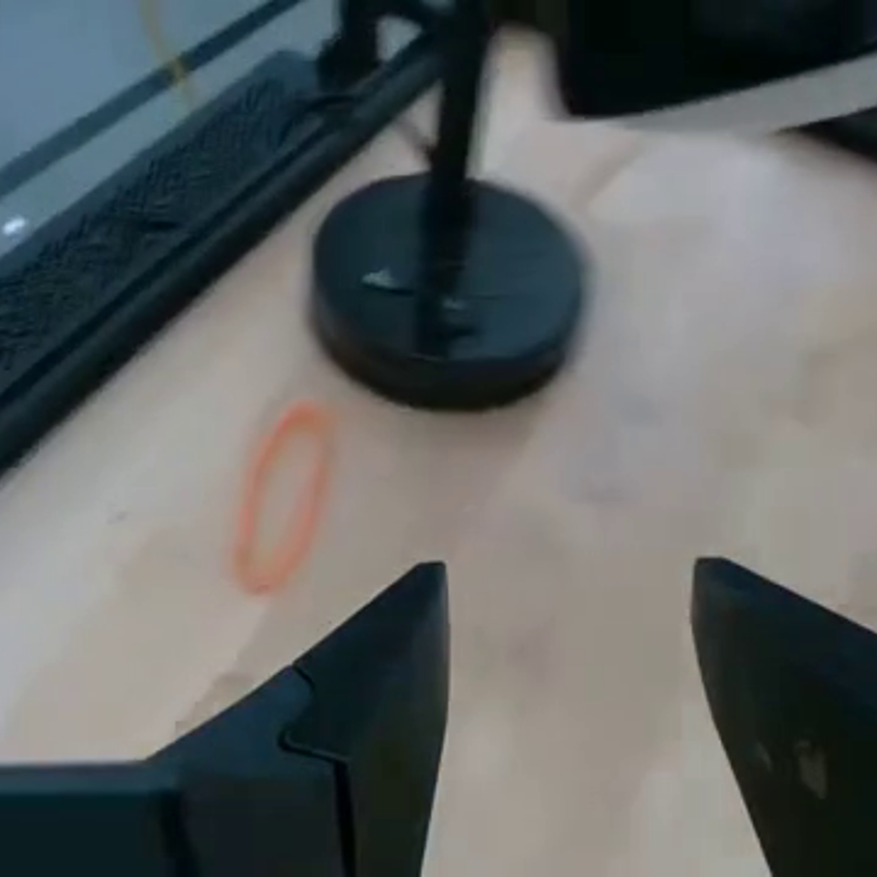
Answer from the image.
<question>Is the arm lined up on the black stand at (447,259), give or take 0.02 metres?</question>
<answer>no</answer>
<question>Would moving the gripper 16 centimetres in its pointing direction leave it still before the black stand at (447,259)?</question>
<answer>yes</answer>
